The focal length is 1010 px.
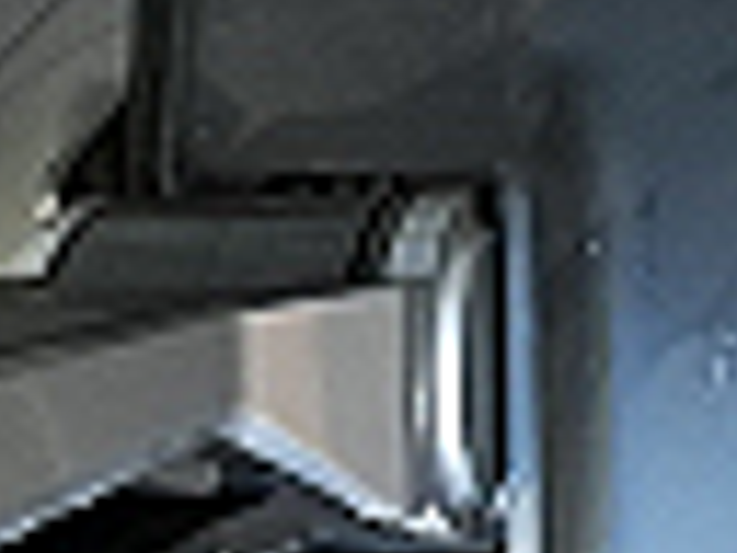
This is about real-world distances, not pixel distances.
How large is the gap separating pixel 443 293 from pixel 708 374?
0.388 ft

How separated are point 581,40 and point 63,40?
0.254m

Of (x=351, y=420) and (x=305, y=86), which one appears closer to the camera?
(x=351, y=420)

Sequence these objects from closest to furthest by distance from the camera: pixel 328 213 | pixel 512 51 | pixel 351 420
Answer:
pixel 351 420
pixel 328 213
pixel 512 51

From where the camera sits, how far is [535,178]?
1.326ft

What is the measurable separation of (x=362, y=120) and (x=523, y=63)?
0.088 meters

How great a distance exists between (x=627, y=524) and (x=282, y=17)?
0.280m

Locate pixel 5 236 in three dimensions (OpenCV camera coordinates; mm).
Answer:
(-175, -20, 504)

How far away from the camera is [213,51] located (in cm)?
49.7

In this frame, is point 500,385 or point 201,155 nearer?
point 500,385

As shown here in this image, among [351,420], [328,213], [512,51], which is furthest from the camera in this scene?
[512,51]

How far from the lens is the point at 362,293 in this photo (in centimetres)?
29.8

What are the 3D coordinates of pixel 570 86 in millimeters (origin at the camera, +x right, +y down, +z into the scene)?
(82, -77, 401)

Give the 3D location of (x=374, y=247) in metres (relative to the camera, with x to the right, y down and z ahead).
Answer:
(0.003, -0.010, 0.346)

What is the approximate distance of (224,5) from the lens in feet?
1.632

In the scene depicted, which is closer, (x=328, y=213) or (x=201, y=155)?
(x=328, y=213)

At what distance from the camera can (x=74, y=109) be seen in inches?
19.35

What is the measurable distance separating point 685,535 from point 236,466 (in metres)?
0.190

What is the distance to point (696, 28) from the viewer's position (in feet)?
1.256

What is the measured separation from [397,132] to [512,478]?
16.6cm

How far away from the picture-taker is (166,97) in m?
0.496

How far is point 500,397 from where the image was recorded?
1.216 feet

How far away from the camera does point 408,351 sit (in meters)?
0.320
